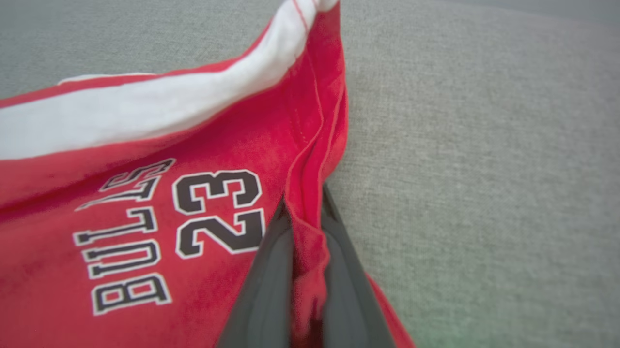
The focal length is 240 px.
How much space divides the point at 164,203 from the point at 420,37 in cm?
15.6

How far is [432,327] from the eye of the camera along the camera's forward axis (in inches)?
2.91

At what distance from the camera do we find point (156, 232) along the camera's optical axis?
0.270 feet

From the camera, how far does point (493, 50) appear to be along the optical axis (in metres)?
0.13

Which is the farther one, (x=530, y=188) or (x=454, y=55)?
(x=454, y=55)

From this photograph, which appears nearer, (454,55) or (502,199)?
(502,199)

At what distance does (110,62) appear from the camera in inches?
5.38

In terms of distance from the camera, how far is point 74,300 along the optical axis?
7.2 centimetres

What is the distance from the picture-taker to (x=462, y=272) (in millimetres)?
80

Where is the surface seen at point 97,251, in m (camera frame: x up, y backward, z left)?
(-0.028, -0.079, 0.072)

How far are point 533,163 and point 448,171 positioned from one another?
0.04m

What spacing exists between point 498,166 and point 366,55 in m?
0.08

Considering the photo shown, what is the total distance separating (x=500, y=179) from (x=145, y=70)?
0.603 feet

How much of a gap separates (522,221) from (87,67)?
0.763ft

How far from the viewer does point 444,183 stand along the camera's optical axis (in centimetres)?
9.4

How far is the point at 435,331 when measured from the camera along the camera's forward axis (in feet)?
0.24

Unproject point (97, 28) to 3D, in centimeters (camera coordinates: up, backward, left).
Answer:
(9.9, -15.8, 14.7)

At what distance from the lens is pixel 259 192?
0.09 m

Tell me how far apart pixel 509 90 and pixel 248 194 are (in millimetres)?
136

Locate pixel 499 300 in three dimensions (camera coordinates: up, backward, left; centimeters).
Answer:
(-4.3, -7.6, -6.4)

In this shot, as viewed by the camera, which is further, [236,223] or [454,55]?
[454,55]
